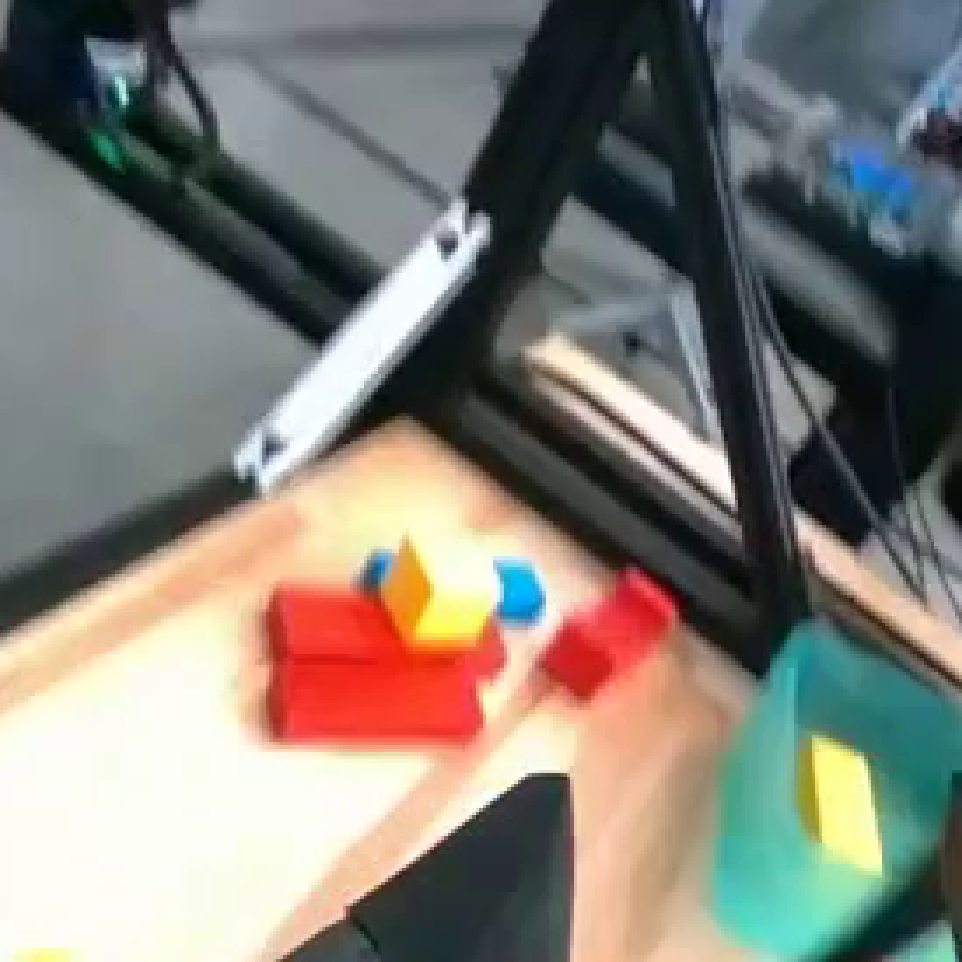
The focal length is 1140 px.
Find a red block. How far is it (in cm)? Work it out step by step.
Position in the image: (337, 701)
Edge pixels: (267, 703), (481, 703)
Span in pixels = 481 - 267 = 214 px
Physical span: about 7.7 cm
Distance = focal length * physical span / span in pixels = 1140 * 7.7 / 214 = 41.0 cm
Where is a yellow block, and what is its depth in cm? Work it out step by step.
Position in the image: (439, 589)
Edge pixels: (383, 581), (491, 612)
Span in pixels = sqrt((491 - 383)^2 + (612 - 581)^2) = 112 px
Physical span: about 4.2 cm
Distance = focal length * physical span / span in pixels = 1140 * 4.2 / 112 = 42.8 cm
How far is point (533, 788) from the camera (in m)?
0.100
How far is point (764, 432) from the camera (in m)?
0.492
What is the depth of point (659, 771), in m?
0.473
